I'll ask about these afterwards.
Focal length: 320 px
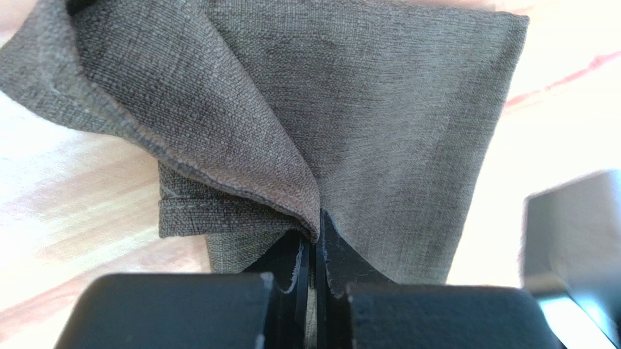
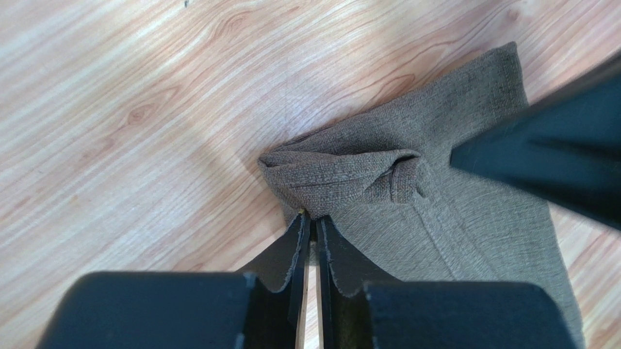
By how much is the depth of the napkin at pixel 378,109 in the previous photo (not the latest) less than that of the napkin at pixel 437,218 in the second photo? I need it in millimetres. 44 millimeters
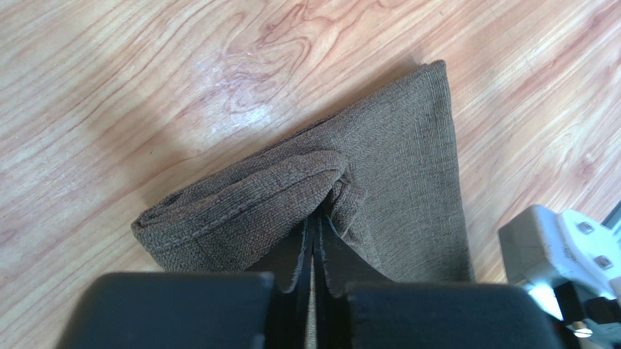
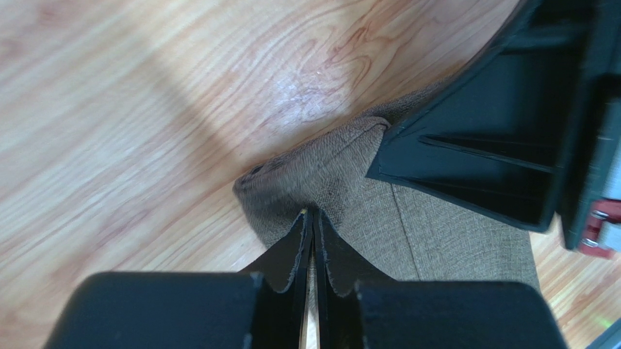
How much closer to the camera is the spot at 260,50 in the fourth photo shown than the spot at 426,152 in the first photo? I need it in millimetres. 41 millimeters
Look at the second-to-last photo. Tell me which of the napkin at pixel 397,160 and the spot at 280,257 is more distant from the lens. the napkin at pixel 397,160
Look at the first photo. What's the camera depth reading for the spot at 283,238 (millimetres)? 104 millimeters
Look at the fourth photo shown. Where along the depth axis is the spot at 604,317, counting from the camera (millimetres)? 307 millimeters
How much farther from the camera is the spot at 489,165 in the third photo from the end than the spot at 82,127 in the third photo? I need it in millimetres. 42 millimeters
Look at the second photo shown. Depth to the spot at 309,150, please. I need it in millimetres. 167 millimeters
